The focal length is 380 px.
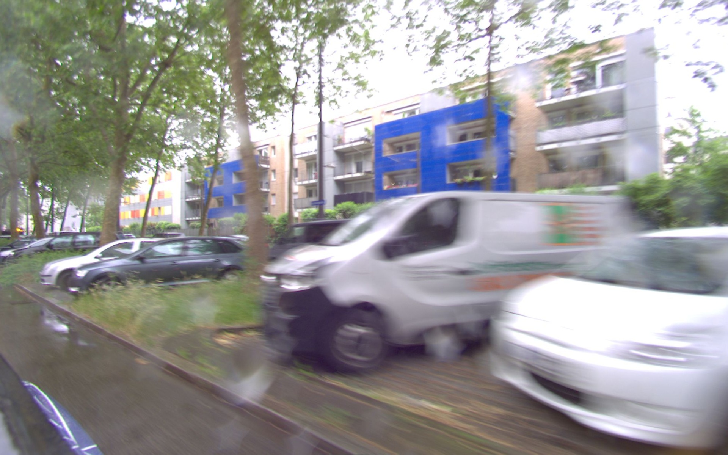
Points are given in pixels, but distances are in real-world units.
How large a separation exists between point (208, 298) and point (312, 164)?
31.9 m

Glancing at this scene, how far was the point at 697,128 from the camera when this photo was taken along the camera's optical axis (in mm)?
27485

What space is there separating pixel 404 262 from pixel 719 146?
34.1 meters

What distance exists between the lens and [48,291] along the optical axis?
32.4 ft

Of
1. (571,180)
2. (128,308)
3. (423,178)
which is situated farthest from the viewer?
(423,178)

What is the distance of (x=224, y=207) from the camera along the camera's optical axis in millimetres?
48900

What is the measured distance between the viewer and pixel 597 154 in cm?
2303

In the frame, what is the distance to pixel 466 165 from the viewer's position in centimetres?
2696

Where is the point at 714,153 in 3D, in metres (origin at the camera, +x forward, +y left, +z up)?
(25.89, -24.35, 4.83)

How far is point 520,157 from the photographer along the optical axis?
2600cm

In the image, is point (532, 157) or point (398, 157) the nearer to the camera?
point (532, 157)

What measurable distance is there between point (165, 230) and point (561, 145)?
50495 mm

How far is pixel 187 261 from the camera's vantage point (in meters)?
9.04

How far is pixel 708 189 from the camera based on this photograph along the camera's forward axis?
16.4 metres

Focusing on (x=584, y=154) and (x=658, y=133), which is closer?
(x=658, y=133)

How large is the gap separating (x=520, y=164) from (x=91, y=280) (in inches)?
986

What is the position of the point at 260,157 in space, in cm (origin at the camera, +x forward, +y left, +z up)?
(4641, 1204, 825)

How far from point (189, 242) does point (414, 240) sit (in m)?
47.5

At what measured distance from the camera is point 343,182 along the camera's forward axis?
115 ft

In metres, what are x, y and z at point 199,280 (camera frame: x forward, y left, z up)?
(8.96, 3.76, -1.25)

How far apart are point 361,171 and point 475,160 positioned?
12.1 m

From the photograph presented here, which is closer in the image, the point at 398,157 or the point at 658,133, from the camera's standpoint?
the point at 658,133

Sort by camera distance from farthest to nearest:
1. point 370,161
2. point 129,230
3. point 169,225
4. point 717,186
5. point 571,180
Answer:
1. point 129,230
2. point 169,225
3. point 370,161
4. point 571,180
5. point 717,186
